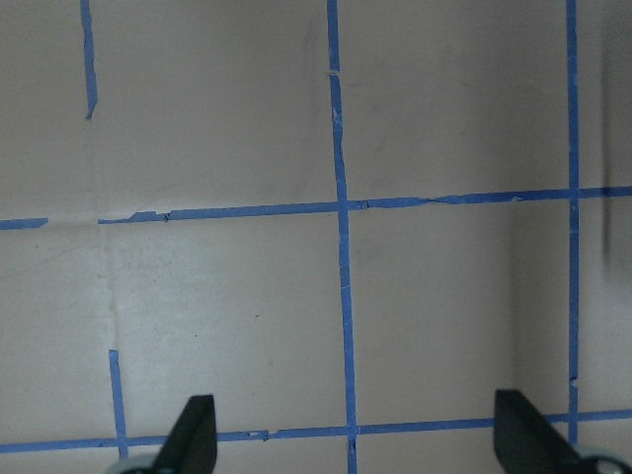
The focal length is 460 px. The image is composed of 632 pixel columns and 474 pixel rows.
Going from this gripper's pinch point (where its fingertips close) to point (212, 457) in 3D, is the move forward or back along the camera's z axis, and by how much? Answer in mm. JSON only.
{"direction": "back", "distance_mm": 19}

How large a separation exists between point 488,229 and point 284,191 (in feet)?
0.696

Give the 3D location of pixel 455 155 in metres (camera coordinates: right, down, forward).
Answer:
(0.139, -0.083, 0.465)

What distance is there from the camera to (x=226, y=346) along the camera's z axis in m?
0.481

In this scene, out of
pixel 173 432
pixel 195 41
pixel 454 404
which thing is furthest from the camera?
pixel 454 404

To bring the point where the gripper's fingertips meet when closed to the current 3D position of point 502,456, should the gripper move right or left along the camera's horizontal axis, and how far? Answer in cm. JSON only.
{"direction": "right", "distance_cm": 4.4}

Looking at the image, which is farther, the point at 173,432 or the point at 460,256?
the point at 460,256

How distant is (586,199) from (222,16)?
410 millimetres

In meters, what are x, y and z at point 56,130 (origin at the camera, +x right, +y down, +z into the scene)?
(-0.263, -0.107, 0.461)

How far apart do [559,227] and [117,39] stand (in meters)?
0.484

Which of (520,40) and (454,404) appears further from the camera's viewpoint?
(454,404)

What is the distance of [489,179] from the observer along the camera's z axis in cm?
46.7

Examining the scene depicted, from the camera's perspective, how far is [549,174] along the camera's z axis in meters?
0.467

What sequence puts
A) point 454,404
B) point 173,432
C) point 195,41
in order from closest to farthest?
point 173,432
point 195,41
point 454,404

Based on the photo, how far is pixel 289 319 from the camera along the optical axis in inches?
18.86

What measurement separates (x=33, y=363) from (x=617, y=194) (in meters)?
0.633

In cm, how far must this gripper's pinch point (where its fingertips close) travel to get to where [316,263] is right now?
31.6

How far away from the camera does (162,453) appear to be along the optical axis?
0.367ft

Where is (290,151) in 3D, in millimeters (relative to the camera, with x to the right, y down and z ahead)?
(-28, -86, 464)

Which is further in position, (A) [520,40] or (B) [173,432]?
(A) [520,40]

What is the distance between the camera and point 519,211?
0.470m

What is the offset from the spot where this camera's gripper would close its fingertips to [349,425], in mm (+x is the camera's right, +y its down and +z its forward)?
(21, 143, 329)

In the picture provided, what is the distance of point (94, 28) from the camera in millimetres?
453

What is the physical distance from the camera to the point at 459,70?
458 millimetres

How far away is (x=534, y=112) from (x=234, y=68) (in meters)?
0.304

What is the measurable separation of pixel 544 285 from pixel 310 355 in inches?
10.01

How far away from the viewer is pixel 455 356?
0.483m
